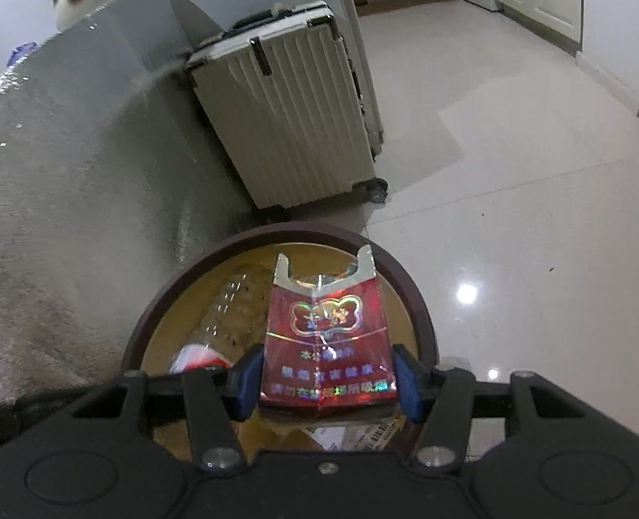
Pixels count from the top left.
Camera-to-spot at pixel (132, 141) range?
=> Depth: 478 millimetres.
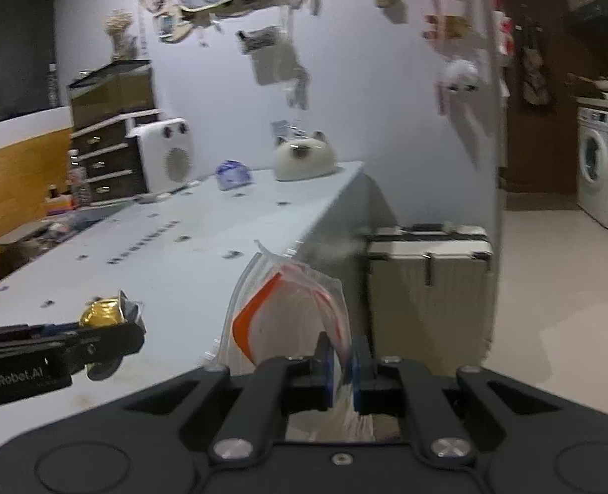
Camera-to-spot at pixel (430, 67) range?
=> Depth: 937 millimetres.
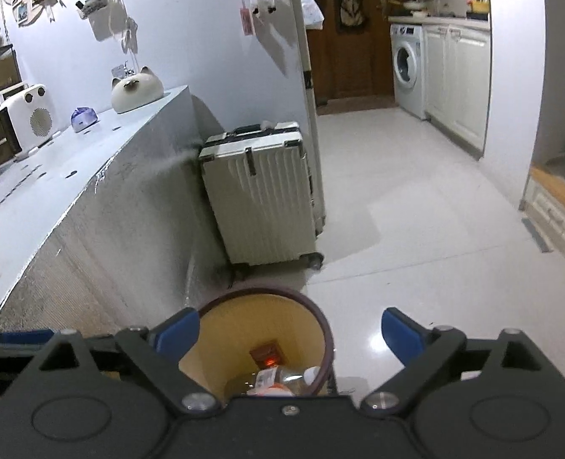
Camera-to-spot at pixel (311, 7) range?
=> Depth: 2101 millimetres.
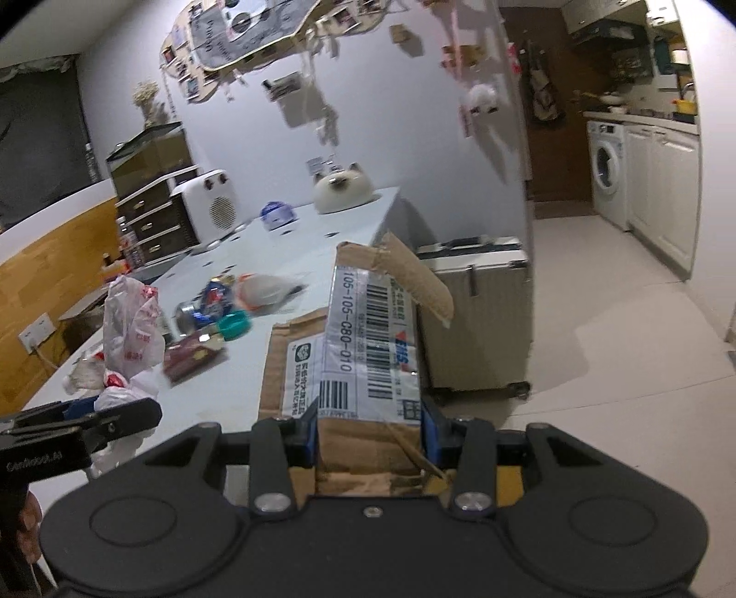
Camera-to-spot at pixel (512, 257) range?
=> Depth: 927 millimetres.
